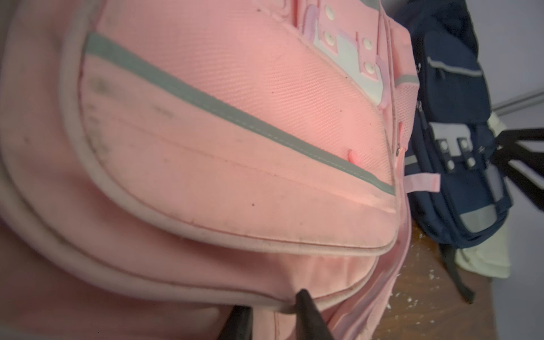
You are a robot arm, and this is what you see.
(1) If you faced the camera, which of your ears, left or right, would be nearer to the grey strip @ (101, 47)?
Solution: right
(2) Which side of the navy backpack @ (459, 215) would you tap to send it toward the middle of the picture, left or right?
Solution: right
